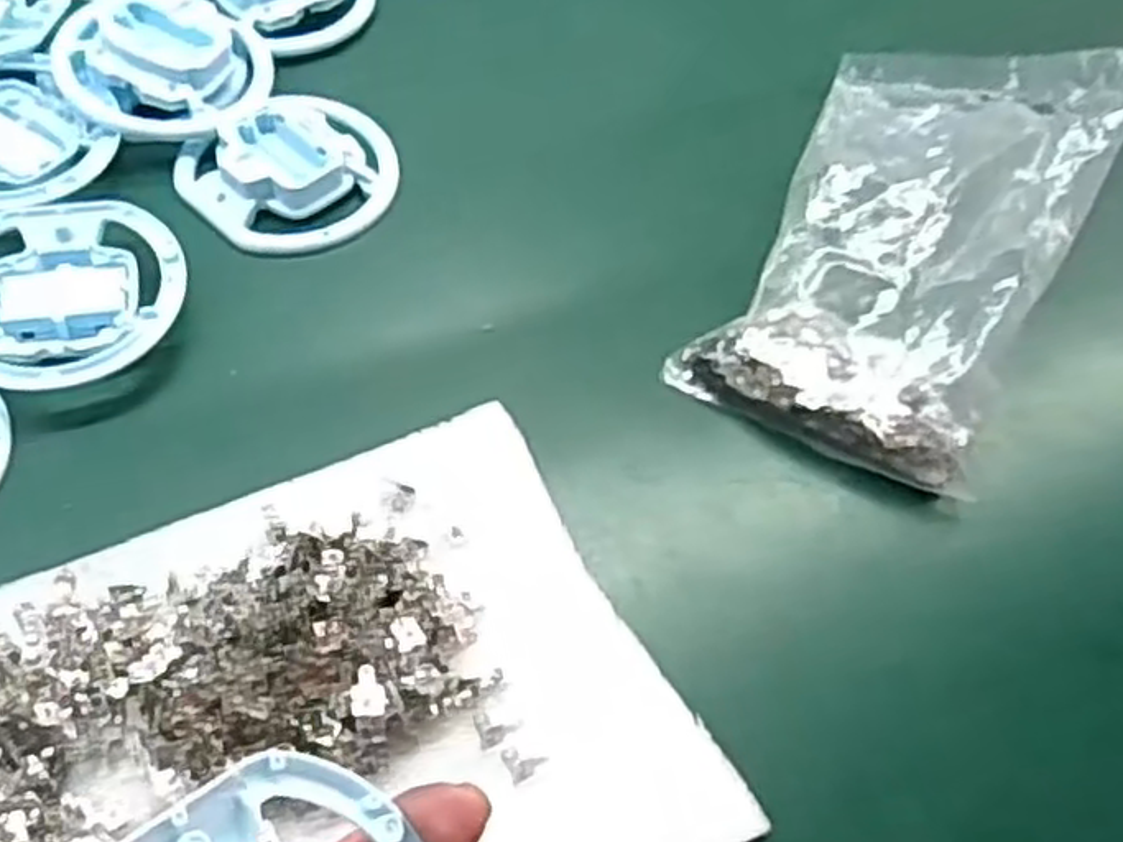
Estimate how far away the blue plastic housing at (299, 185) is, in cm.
51.4
